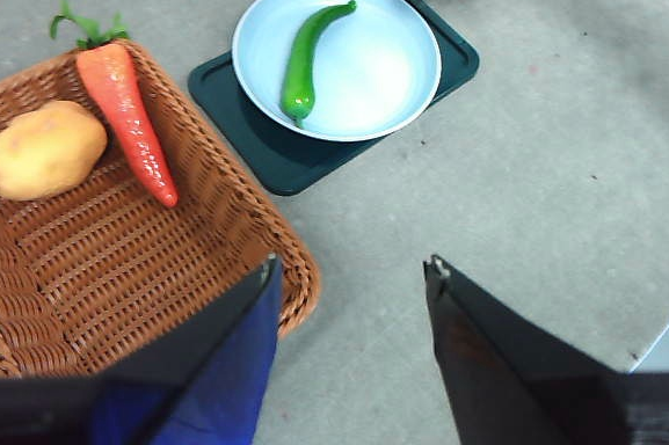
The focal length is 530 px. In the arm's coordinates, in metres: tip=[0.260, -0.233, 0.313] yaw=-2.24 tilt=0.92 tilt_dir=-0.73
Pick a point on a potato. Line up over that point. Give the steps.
Potato: pixel (49, 148)
Where the gripper would land: (323, 434)
Offset right in the image ≈ -0.210 m
Offset up in the image ≈ 0.181 m
Image right, in the arm's axes = (cos(yaw), sin(yaw)) = (cos(-2.24), sin(-2.24)) = (-0.620, -0.784)
Image up, in the arm's axes = (-sin(yaw), cos(yaw)) = (0.784, -0.620)
Move = offset right × image right + offset up × image up = -0.210 × (-0.620, -0.784) + 0.181 × (0.784, -0.620) = (0.272, 0.052) m
New position = tip + move = (0.260, -0.233) + (0.272, 0.052) = (0.532, -0.181) m
Distance to move = √(0.272² + 0.052²) = 0.277 m
Lined up already (within 0.02 m)? 0.277 ≥ 0.02, so no
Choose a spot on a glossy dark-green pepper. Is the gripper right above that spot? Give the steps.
Glossy dark-green pepper: pixel (298, 94)
Where the gripper would land: (323, 434)
Offset right in the image ≈ -0.032 m
Offset up in the image ≈ 0.277 m
Image right, in the arm's axes = (cos(yaw), sin(yaw)) = (cos(-2.24), sin(-2.24)) = (-0.620, -0.784)
Image up, in the arm's axes = (-sin(yaw), cos(yaw)) = (0.784, -0.620)
Move = offset right × image right + offset up × image up = -0.032 × (-0.620, -0.784) + 0.277 × (0.784, -0.620) = (0.237, -0.147) m
New position = tip + move = (0.260, -0.233) + (0.237, -0.147) = (0.497, -0.380) m
Distance to move = √(0.237² + (-0.147)²) = 0.279 m
Lined up (within 0.02 m)? 0.279 ≥ 0.02, so no
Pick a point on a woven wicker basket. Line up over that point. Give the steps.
Woven wicker basket: pixel (93, 270)
Where the gripper would land: (323, 434)
Offset right in the image ≈ -0.180 m
Offset up in the image ≈ 0.111 m
Image right, in the arm's axes = (cos(yaw), sin(yaw)) = (cos(-2.24), sin(-2.24)) = (-0.620, -0.784)
Image up, in the arm's axes = (-sin(yaw), cos(yaw)) = (0.784, -0.620)
Move = offset right × image right + offset up × image up = -0.180 × (-0.620, -0.784) + 0.111 × (0.784, -0.620) = (0.199, 0.072) m
New position = tip + move = (0.260, -0.233) + (0.199, 0.072) = (0.459, -0.161) m
Distance to move = √(0.199² + 0.072²) = 0.212 m
Lined up already (within 0.02 m)? 0.212 ≥ 0.02, so no
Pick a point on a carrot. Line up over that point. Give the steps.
Carrot: pixel (106, 67)
Where the gripper would land: (323, 434)
Offset right in the image ≈ -0.181 m
Offset up in the image ≈ 0.252 m
Image right, in the arm's axes = (cos(yaw), sin(yaw)) = (cos(-2.24), sin(-2.24)) = (-0.620, -0.784)
Image up, in the arm's axes = (-sin(yaw), cos(yaw)) = (0.784, -0.620)
Move = offset right × image right + offset up × image up = -0.181 × (-0.620, -0.784) + 0.252 × (0.784, -0.620) = (0.310, -0.014) m
New position = tip + move = (0.260, -0.233) + (0.310, -0.014) = (0.570, -0.247) m
Distance to move = √(0.310² + (-0.014)²) = 0.310 m
Lined up already (within 0.02 m)? 0.310 ≥ 0.02, so no
